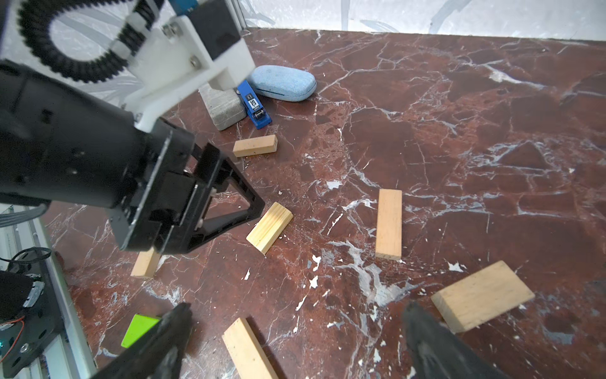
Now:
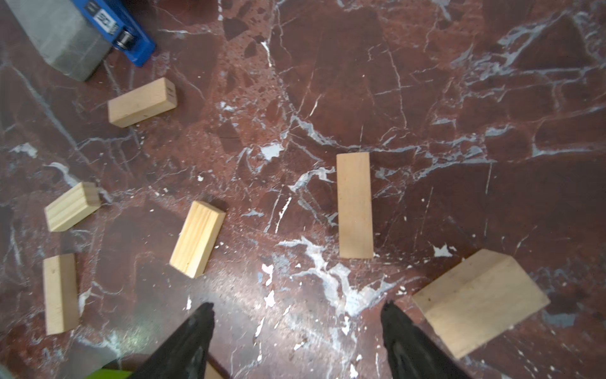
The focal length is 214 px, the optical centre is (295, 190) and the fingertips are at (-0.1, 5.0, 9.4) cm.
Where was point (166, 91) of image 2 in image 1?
[274, 141]
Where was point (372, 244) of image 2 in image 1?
[400, 252]
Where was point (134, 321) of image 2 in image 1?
[198, 282]
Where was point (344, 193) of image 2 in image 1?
[382, 212]
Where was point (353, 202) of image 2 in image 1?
[388, 218]
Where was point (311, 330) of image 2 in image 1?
[344, 312]
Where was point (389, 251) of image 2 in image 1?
[413, 260]
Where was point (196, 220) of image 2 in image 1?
[273, 214]
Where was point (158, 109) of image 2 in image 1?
[265, 150]
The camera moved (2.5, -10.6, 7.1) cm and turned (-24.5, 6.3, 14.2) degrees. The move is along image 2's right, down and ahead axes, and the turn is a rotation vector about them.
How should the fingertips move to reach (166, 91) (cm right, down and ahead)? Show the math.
Match in image 1: (274, 141)
Lens distortion: small
Corrected for the turn = (274, 141) rotated by (24.5, -6.3, -14.2) degrees = (215, 37)
Parallax in y = 37 - 91 = -54 px
Pixels from centre = 37 - 190 = -153 px
Depth = (focal length * move down - pixels from centre * move ahead) / parallax = (214 * (-10.6) - (-153) * 7.1) / (-54) = (-2268.4 - (-1086.3)) / (-54) = -1182.1 / (-54) = 21.9 cm
Right of the camera: about -13.2 cm
Down from the camera: about -9.6 cm
From the fingertips = (right, down, depth) - fingertips = (-13.2, -9.6, 21.9) - (-0.1, 5.0, 9.4) = (-13.1, -14.6, 12.5) cm
Between the fingers? no
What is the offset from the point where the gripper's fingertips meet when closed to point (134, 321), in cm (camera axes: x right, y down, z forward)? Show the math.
Match in image 1: (198, 282)
Lens distortion: small
Corrected for the turn = (198, 282) rotated by (24.5, -6.3, -14.2) degrees = (194, 210)
Parallax in y = 210 - 321 = -111 px
Pixels from centre = 210 - 190 = 20 px
Depth = (focal length * move down - pixels from centre * move ahead) / parallax = (214 * (-10.6) - 20 * 7.1) / (-111) = (-2268.4 - 142) / (-111) = -2410.4 / (-111) = 21.7 cm
Right of the camera: about -16.3 cm
Down from the camera: about 12.4 cm
From the fingertips = (right, down, depth) - fingertips = (-16.3, 12.4, 21.7) - (-0.1, 5.0, 9.4) = (-16.2, 7.4, 12.3) cm
Between the fingers? no
